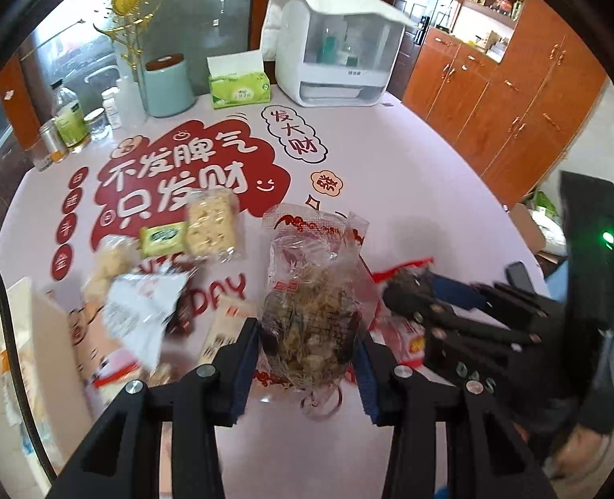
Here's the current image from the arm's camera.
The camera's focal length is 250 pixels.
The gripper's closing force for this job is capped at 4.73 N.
How far does point 120,164 lie from the point of view of this shot? Use a full sentence.
The depth at point 120,164 is 13.5 in.
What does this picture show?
A black gripper holds a clear plastic packet of brownish food above a table with snack packets, bottles and a tissue pack on it, while another robotic arm reaches in from the right.
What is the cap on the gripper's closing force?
The closing force is capped at 4.73 N.
How much depth separates the white wrapper at 141,307 from the teal canister at 169,86? Use a full sentence.
Along the optical axis, the teal canister at 169,86 is offset behind the white wrapper at 141,307 by 7.4 in.
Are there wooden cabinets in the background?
Yes, there are reddish-brown wooden cabinets at the upper right.
Which is closer to where the photo was taken from, the beige pack at 226,336 or the small green packet at 163,239? Use a full sentence.
Between the beige pack at 226,336 and the small green packet at 163,239, the one closer to the camera is the beige pack.
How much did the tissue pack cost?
Can't tell from the photo.
Quick check: how far is the pale rice-cracker pack at 211,225 from point 434,234? Use a full sentence.
The vector from the pale rice-cracker pack at 211,225 to point 434,234 has a length of 12.6 in.
